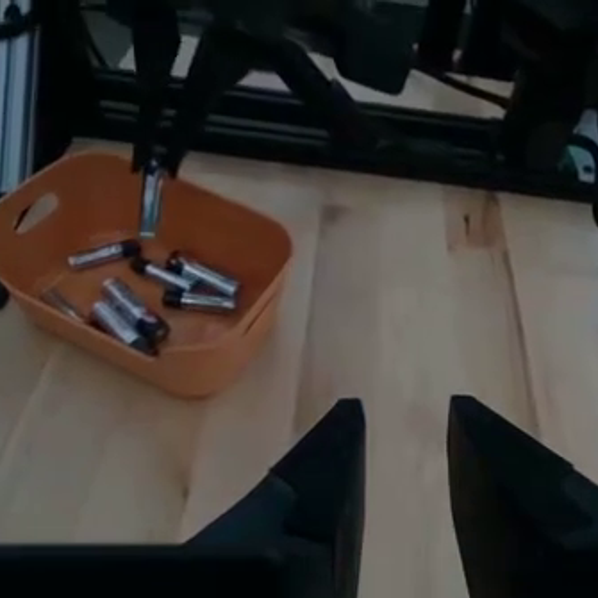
Please report the left/right offset of the orange tray at (86, 190) from the gripper. (Unit: millimetres) No need to be exact. Return JSON. Count right as positive. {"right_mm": -163}
Please find the distance between the silvery-black battery at (122, 297) and the gripper's fingertips. (Unit: millimetres) No need to be exact. Return JSON. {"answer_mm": 264}
how far ahead along the gripper direction is the orange tray at (86, 190)
(Unit: millimetres) No need to be exact. Return JSON. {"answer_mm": 260}
Relative to the claw's center line in the wrist camera, how far up or down is the orange tray at (86, 190)? (Unit: millimetres) No need to be exact. Return JSON. Positive means up. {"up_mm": 9}
